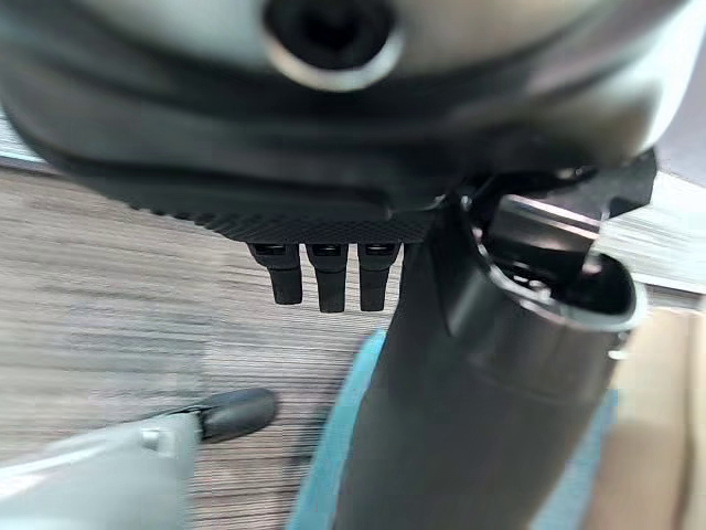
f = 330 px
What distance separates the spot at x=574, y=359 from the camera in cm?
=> Close to 6.2 cm.
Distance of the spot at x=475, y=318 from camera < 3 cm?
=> No
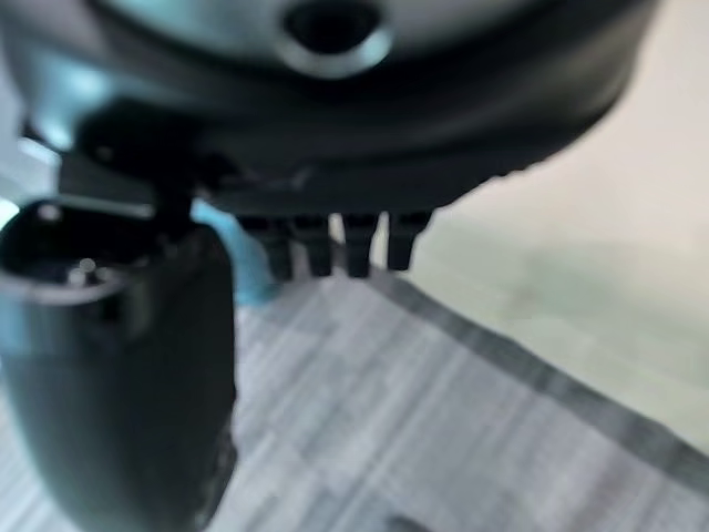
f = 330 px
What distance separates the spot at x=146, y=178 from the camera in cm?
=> Close to 6.2 cm.
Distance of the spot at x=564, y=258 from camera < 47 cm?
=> Yes
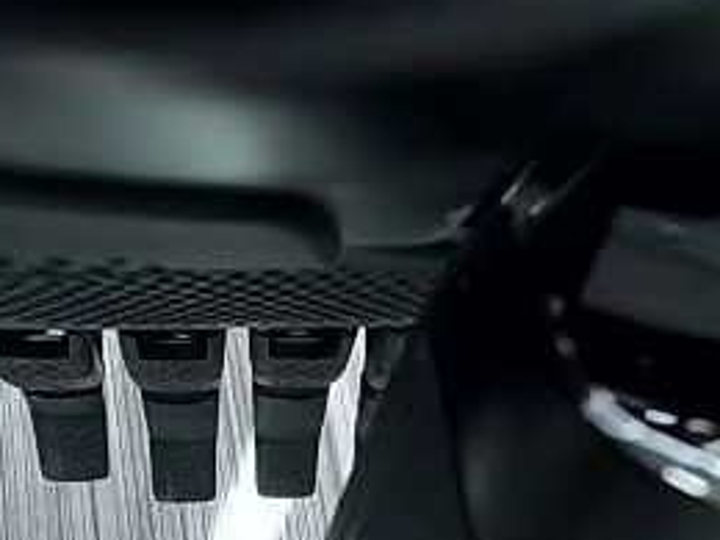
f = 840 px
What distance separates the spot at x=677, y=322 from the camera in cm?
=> Close to 6.4 cm.
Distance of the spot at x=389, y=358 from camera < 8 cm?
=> No
